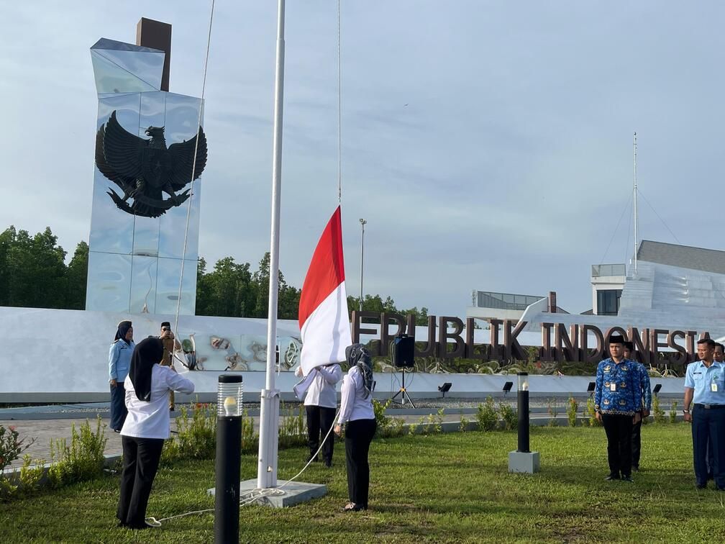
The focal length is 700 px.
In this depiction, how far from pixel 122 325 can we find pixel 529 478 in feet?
18.3

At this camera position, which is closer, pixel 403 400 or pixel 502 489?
pixel 502 489

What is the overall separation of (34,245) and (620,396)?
63.4 metres

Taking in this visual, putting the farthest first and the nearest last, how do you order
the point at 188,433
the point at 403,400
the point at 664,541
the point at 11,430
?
the point at 403,400 > the point at 188,433 > the point at 11,430 > the point at 664,541

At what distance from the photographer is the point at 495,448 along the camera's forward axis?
10.5 m

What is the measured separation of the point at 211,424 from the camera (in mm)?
9375

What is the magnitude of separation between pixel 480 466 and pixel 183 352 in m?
14.3

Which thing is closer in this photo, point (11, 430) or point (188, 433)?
point (11, 430)

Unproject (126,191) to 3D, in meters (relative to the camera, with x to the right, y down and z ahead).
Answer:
(-8.38, -2.85, 24.83)

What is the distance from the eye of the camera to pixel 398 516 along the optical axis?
611 cm

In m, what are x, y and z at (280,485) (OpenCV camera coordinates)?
(-0.81, 2.11, 6.89)

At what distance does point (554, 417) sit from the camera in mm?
14969

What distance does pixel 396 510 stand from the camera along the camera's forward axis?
20.8 feet

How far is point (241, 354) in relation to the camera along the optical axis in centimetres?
2211

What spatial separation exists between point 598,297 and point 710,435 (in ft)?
157

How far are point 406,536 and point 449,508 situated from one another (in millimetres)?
1092

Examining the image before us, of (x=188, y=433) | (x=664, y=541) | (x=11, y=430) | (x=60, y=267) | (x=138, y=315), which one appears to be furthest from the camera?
(x=60, y=267)

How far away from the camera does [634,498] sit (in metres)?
7.05

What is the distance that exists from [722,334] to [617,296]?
11.1 meters

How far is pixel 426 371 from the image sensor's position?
82.9 feet

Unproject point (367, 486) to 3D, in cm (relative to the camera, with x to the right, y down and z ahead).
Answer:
(5, 196, 637)

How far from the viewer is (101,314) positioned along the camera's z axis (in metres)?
23.8

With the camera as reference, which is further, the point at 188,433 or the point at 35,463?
the point at 188,433
